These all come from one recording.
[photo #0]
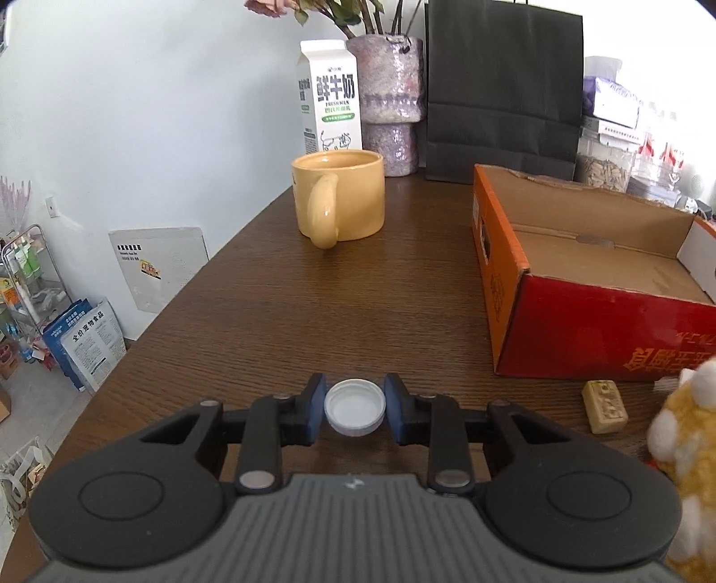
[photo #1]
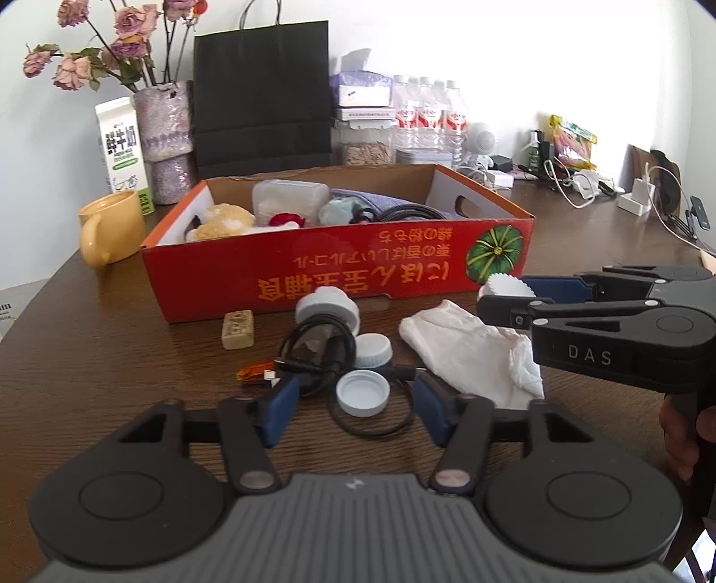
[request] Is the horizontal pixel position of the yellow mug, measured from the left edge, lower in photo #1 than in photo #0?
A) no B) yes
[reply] B
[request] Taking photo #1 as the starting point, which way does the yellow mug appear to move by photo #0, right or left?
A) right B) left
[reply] A
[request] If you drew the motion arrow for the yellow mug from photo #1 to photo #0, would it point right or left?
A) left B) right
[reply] B
